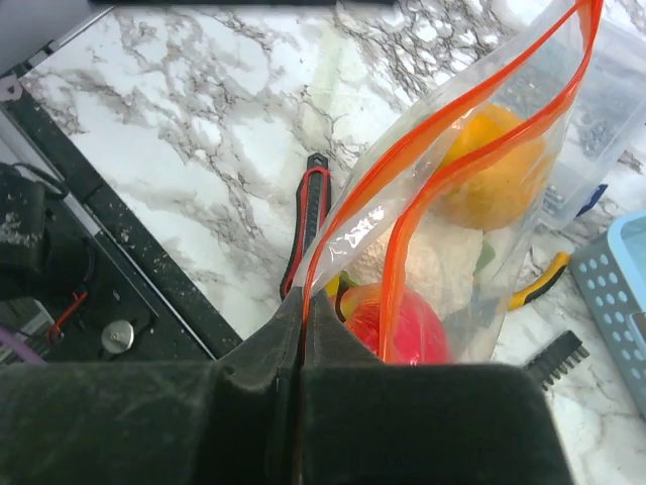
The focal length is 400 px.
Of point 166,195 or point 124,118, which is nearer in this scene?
point 166,195

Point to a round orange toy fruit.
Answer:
(494,182)

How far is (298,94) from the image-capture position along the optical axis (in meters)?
0.418

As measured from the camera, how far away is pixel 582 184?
0.339 m

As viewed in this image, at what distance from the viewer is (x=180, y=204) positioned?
1.284 ft

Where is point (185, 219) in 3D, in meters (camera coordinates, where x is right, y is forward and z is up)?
(-0.137, 0.387, 0.024)

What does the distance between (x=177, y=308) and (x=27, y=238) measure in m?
0.134

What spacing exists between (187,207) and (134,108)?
136 millimetres

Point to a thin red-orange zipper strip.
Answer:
[397, 264]

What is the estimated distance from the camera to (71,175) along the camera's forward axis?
413 mm

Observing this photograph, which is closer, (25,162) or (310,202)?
(310,202)

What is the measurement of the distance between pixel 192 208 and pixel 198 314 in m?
0.104

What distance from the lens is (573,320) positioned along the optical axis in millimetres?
339

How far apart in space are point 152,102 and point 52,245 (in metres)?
0.191

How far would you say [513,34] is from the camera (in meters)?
0.422

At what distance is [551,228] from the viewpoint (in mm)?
363

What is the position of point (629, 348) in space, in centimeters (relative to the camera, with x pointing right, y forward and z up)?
(23.1, 29.8, -7.9)

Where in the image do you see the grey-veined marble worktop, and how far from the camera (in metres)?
(202, 121), 0.416 metres

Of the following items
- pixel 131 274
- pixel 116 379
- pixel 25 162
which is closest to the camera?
pixel 116 379

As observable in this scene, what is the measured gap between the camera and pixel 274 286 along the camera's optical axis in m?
0.363
